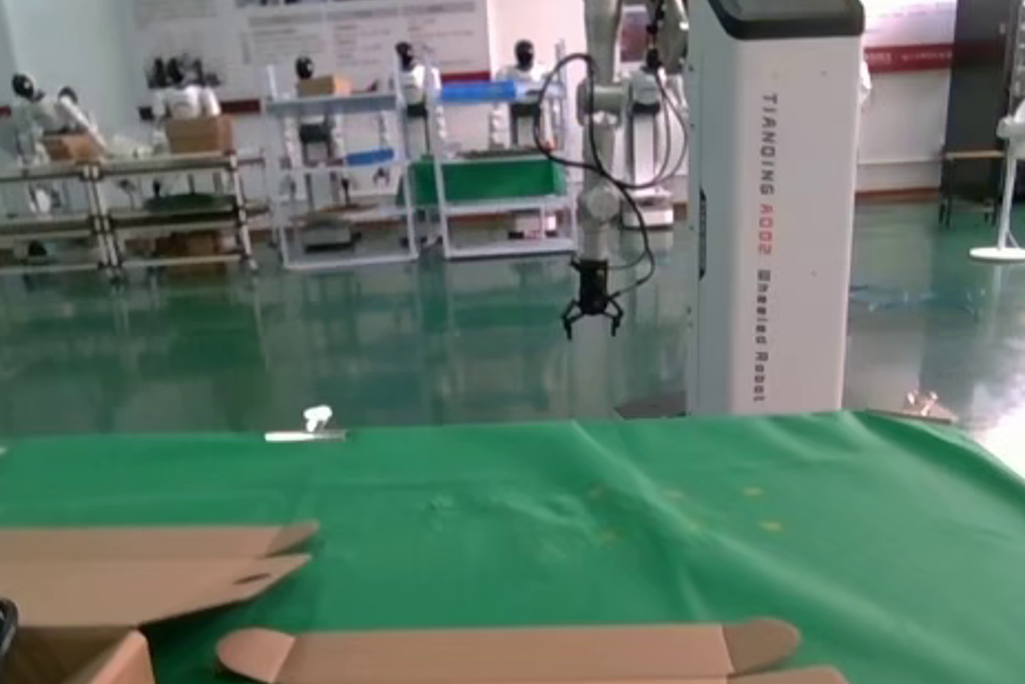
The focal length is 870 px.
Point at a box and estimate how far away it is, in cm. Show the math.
Position in the image: (191, 133)
Edge pixels: (167, 137), (231, 133)
Apparent size = sqrt((231 - 167)^2 + (137 - 133)^2) = 64 px
Actual size ≈ 43.9 cm
Depth = focal length * actual size / apparent size = 870 * 43.9 / 64 = 596.8 cm
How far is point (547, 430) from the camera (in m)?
0.766
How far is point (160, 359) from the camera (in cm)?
407.2
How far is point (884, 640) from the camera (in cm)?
44.6
